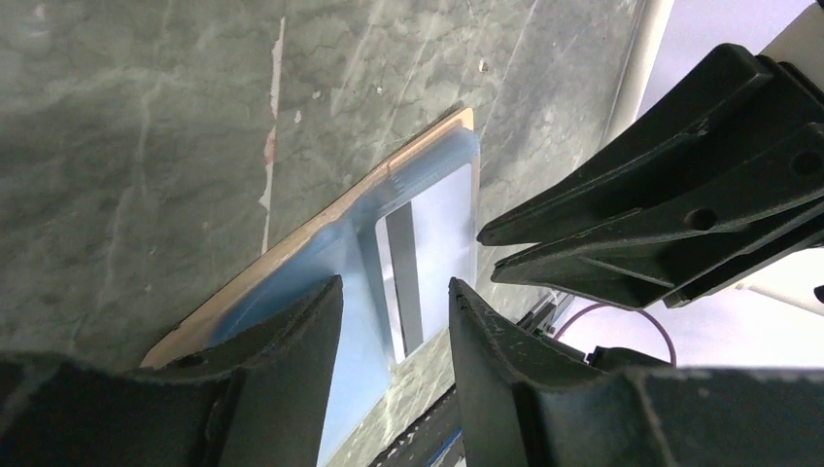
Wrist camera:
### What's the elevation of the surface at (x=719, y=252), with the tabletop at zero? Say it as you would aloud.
twelve centimetres

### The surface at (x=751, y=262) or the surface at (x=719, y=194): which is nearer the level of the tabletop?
the surface at (x=719, y=194)

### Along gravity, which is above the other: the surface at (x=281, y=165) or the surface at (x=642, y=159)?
the surface at (x=642, y=159)

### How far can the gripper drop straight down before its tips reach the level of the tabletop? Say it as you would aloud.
two centimetres

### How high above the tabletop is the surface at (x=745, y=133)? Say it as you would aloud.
eleven centimetres

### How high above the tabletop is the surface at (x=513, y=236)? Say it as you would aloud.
four centimetres

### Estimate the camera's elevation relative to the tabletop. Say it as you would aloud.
ten centimetres

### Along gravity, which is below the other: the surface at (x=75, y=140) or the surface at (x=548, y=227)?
the surface at (x=75, y=140)

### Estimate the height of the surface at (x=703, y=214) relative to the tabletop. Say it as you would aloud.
eleven centimetres

